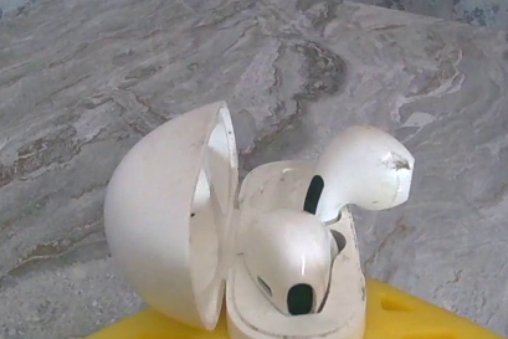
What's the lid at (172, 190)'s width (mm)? 19 millimetres
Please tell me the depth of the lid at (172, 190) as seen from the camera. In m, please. 0.065 metres
